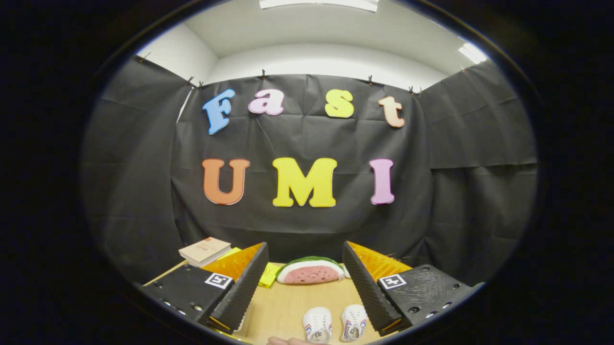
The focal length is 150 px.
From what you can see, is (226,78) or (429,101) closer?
(429,101)

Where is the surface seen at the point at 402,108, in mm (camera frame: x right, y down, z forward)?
(639, -545, 841)

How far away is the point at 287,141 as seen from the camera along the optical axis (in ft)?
2.714

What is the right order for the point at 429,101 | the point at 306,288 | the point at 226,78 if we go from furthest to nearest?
the point at 226,78
the point at 429,101
the point at 306,288

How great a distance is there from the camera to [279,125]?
0.829 m

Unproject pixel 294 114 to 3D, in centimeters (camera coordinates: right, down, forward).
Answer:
(-10.1, -42.0, 84.2)

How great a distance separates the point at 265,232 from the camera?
0.769 meters

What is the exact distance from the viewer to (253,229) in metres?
0.770

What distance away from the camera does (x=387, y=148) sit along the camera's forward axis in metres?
0.841

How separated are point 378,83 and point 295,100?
624 mm

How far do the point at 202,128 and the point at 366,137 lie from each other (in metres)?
1.092

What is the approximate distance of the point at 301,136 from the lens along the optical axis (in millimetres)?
833

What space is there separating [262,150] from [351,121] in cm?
55.3

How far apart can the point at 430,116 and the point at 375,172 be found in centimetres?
66.1

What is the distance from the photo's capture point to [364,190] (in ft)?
2.676

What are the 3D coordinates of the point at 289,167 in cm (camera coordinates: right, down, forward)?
(-11.4, -5.4, 82.1)

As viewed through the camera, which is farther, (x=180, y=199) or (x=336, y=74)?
(x=336, y=74)

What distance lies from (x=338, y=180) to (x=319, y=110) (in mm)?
490

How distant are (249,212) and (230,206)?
0.128 meters

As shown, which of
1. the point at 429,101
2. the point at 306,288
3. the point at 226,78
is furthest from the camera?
the point at 226,78

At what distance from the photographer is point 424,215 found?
0.812 meters

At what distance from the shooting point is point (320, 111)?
845 millimetres
